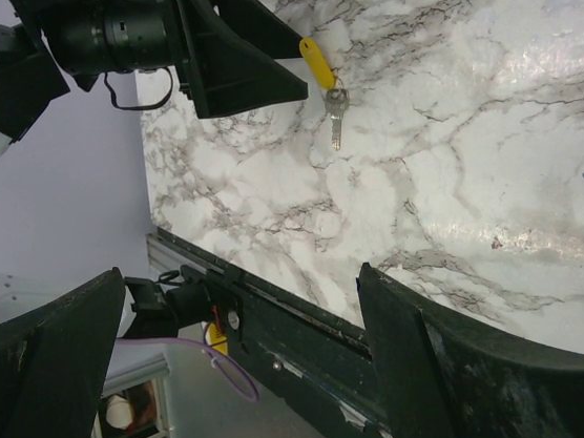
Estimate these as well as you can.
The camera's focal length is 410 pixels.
gap between jaw tips and the small silver key at (336,101)? A rough figure will do.
260 mm.
Figure out whether the yellow key at (309,48) lies left or right of the hand.
Right.
Would the gripper still be short of the yellow key at (309,48) after advancing 600 mm in the direction it points? True or false?
False.
